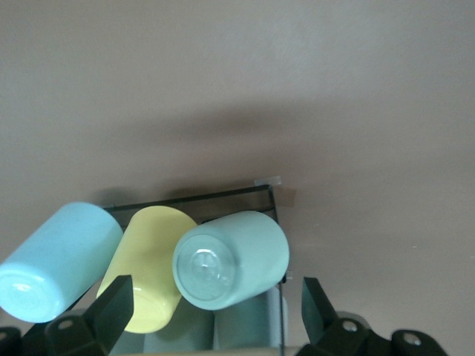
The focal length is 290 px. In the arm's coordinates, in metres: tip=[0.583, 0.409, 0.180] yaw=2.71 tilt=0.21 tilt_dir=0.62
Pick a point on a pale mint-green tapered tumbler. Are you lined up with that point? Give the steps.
Pale mint-green tapered tumbler: pixel (230, 259)
Going straight down, the gripper lands at: (227, 255)
Error right in the image ~ 0.001 m
Error up in the image ~ -0.003 m
Image right, in the arm's axes = (cos(yaw), sin(yaw)) = (cos(2.71), sin(2.71)) = (-0.908, 0.418)
Image up, in the arm's axes = (-sin(yaw), cos(yaw)) = (-0.418, -0.908)
Move = error right * image right + error up * image up = 0.001 * (-0.908, 0.418) + (-0.003) * (-0.418, -0.908) = (0.000, 0.003) m
New position = tip + move = (0.583, 0.409) + (0.000, 0.003) = (0.583, 0.412) m
Length of the move = sqrt(0.000**2 + 0.003**2) = 0.003 m
Lined up (within 0.02 m)? 0.003 < 0.02, so yes
